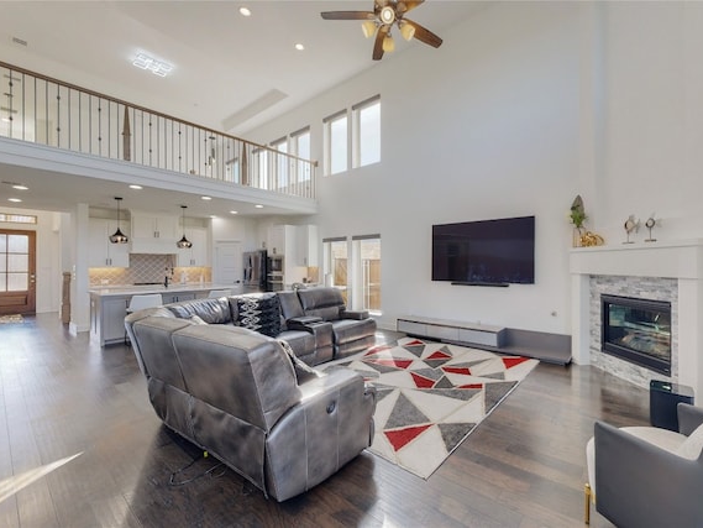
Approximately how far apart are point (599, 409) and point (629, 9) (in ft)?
15.2

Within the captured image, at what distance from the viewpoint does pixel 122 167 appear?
16.8ft

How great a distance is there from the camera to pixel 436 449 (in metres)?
2.43

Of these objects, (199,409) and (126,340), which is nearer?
(199,409)

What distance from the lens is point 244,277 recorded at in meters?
9.55

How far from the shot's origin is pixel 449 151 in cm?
588

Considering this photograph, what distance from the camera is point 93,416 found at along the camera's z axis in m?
3.08

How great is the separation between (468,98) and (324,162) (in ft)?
12.1

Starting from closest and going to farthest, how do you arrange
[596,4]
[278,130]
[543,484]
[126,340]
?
1. [543,484]
2. [596,4]
3. [126,340]
4. [278,130]

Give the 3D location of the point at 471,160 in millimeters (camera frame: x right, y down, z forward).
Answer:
(2044, -1764, 5588)

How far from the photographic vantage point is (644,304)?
362 cm

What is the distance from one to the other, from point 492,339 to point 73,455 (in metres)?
4.79

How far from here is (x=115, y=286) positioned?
26.2 ft

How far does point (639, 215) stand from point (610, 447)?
337cm

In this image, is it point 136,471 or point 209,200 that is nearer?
point 136,471

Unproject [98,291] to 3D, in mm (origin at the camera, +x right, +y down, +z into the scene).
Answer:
(-4657, 502, 6281)

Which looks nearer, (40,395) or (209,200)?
(40,395)

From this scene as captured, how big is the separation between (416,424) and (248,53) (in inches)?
283

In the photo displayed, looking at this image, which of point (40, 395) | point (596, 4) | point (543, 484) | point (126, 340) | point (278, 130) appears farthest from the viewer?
point (278, 130)

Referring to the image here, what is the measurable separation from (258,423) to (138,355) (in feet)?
5.31

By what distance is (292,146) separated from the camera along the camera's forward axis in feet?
29.7

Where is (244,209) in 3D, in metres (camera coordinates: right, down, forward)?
(-2.49, -1.26, 7.82)

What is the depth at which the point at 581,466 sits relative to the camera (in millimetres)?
2181
